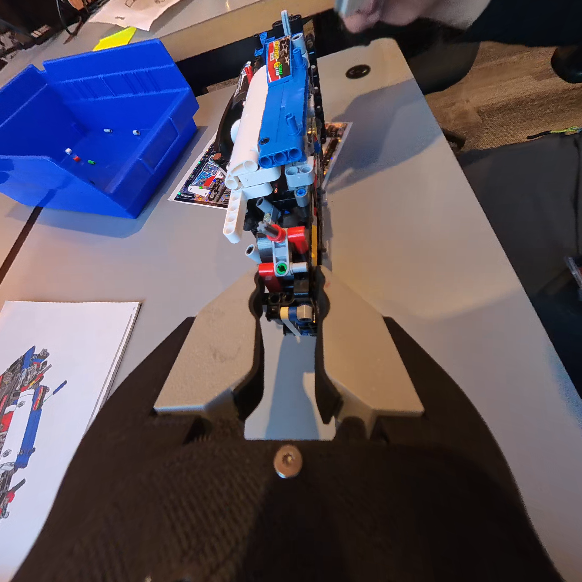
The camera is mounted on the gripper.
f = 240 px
Query: Determine the additional camera distance of point x=104, y=375 over point x=431, y=414.
1) 5.7cm
2) 16.7cm
3) 9.8cm
4) 3.3cm
Result: 2
Query: Find the distance between point x=563, y=156 and the camera.
1) 123.8cm
2) 48.5cm
3) 77.5cm
4) 30.3cm
Result: 4
Query: Point x=104, y=375 and point x=563, y=156: distance?
1) 82.1cm
2) 57.4cm
Result: 2
Query: Quick check: how far is point x=348, y=263 from point x=354, y=399?
1) 9.1cm
2) 4.8cm
3) 32.4cm
4) 17.1cm
Result: 4
Query: Tell me whether point x=279, y=113 is closer to the camera than point x=245, y=339.
1) Yes
2) No
Result: 2
Query: Looking at this photo, is point x=354, y=399 or point x=348, y=263 farther from where the picture was taken?
1) point x=348, y=263
2) point x=354, y=399
Result: 1
Query: distance point x=245, y=339 and point x=279, y=113
1) 12.4cm
2) 8.7cm
3) 17.7cm
4) 25.2cm
Result: 1
